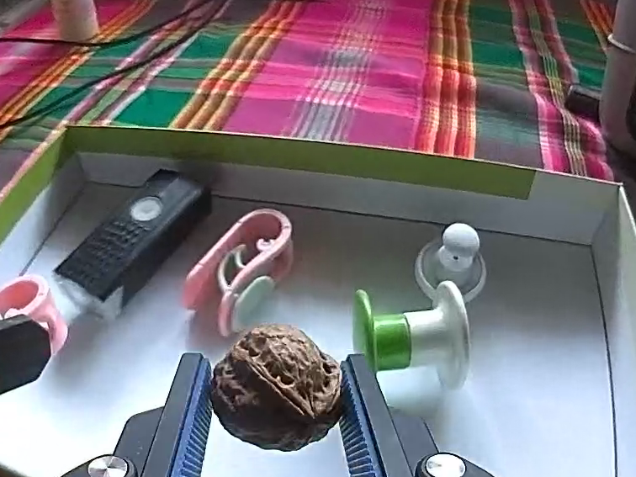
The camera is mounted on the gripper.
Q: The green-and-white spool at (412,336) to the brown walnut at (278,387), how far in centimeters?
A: 5.6 cm
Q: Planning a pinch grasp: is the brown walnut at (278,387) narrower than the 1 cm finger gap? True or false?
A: false
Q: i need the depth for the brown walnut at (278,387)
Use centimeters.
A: 10.2 cm
